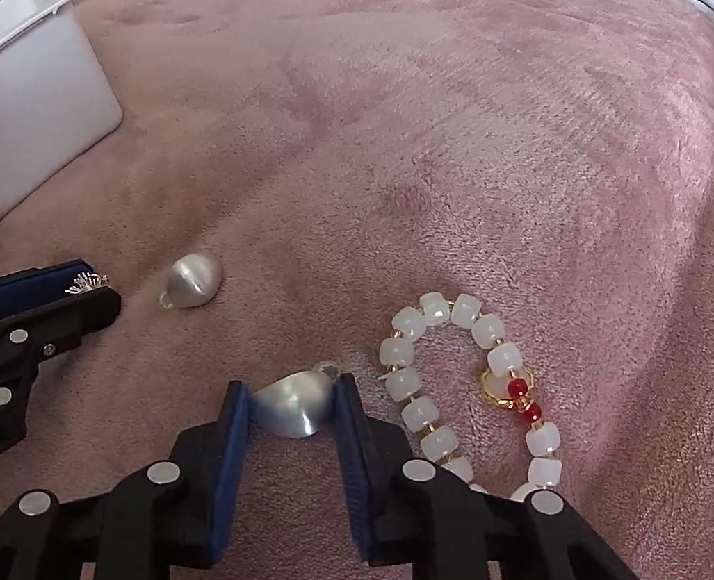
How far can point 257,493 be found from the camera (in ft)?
0.35

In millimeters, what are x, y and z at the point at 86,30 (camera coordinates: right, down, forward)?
(-269, -272, 315)

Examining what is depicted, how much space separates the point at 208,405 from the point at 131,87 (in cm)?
24.5

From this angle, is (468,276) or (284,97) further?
(284,97)

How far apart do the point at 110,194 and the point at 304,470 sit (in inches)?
6.57

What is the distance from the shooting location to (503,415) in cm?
11.9

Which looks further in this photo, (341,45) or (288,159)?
(341,45)

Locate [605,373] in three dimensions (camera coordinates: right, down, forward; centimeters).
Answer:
(8.4, 2.8, 12.4)

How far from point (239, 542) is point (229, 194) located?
138 mm

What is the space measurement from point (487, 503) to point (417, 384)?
49 millimetres

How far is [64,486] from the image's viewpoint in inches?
4.22

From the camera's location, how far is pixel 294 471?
0.368 ft

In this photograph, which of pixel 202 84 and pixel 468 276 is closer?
pixel 468 276

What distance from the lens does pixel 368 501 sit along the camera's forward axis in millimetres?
75

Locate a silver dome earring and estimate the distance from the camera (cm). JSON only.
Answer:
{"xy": [295, 408], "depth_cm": 11.4}

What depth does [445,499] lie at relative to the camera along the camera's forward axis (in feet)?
0.24

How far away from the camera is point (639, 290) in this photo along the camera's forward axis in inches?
5.41

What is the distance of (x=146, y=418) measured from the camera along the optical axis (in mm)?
122
